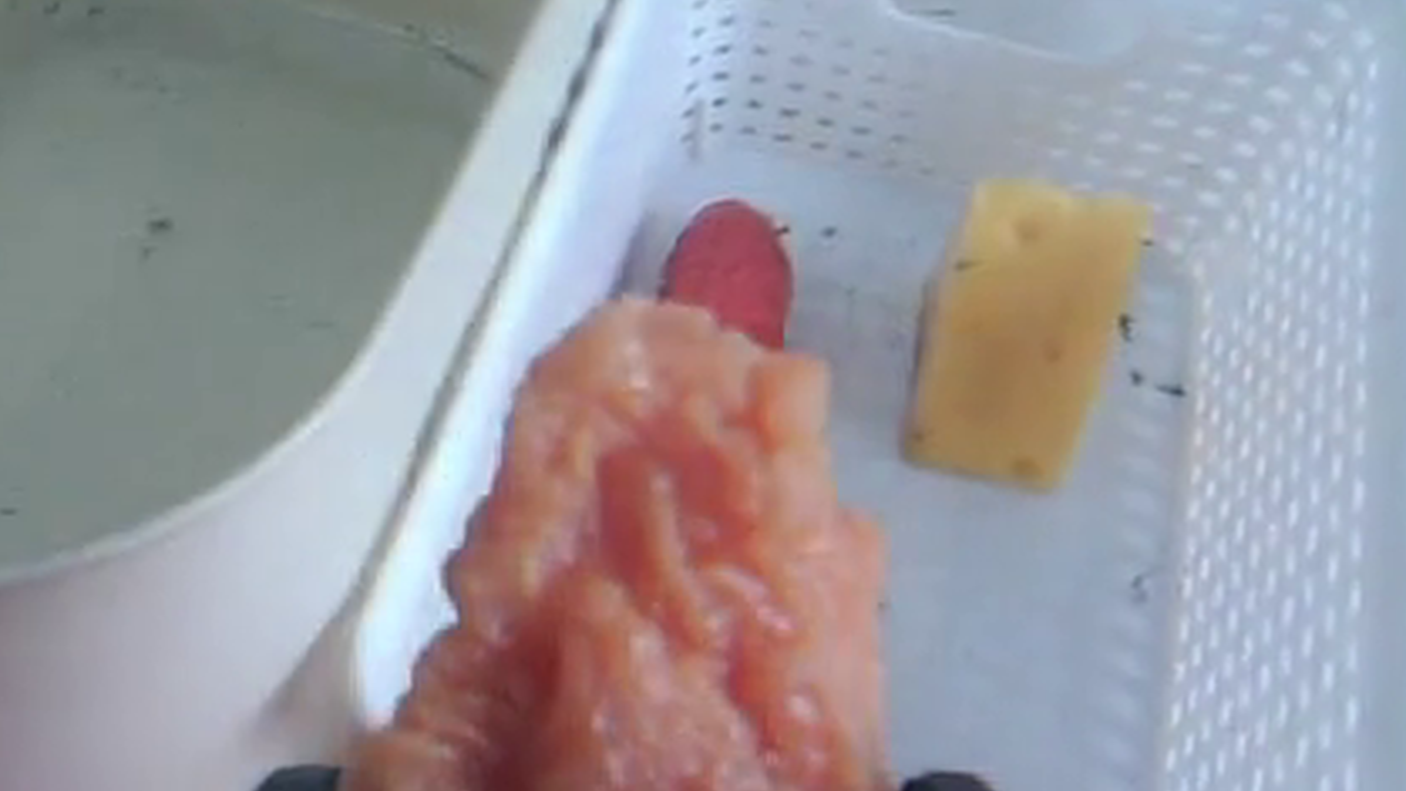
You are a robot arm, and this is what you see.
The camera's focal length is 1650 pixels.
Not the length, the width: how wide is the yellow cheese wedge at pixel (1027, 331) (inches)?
From the image, the width of the yellow cheese wedge at pixel (1027, 331) is estimated at 1.4 in.

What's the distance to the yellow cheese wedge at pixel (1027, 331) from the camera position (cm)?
Looking through the camera, the yellow cheese wedge at pixel (1027, 331) is about 32.3 cm away.

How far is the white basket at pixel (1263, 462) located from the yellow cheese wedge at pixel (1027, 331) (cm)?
As the crow flies, the white basket at pixel (1263, 462) to the yellow cheese wedge at pixel (1027, 331) is 4.9 cm.

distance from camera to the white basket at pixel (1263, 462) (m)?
In this image, the depth of the white basket at pixel (1263, 462) is roughly 0.310 m.

